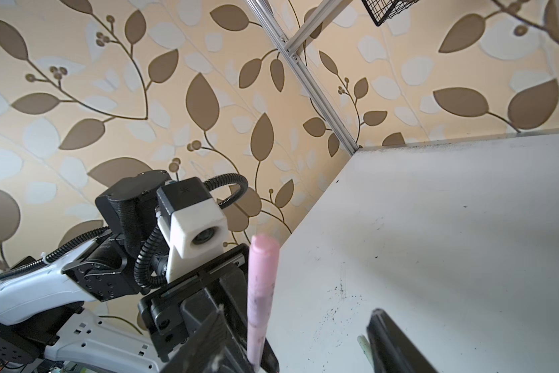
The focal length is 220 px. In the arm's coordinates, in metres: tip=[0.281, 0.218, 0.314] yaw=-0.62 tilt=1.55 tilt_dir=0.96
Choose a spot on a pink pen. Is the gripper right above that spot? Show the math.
Pink pen: pixel (262, 295)
Where the gripper would land: below the picture
Offset right in the picture: about -0.012 m
Offset up in the picture: about 0.013 m
Picture right, in the arm's axes = (cos(yaw), sin(yaw)) = (cos(-0.62), sin(-0.62)) = (0.814, -0.581)
Picture up, in the arm's axes = (-sin(yaw), cos(yaw)) = (0.581, 0.814)
Move = offset right * picture right + offset up * picture up = -0.012 * (0.814, -0.581) + 0.013 * (0.581, 0.814) = (-0.002, 0.018) m
Target = tip + move = (0.281, 0.218) + (-0.002, 0.018) = (0.279, 0.236) m
Distance to move = sqrt((-0.002)^2 + 0.018^2) = 0.018 m
Lined up (within 0.02 m)? 0.018 < 0.02, so yes
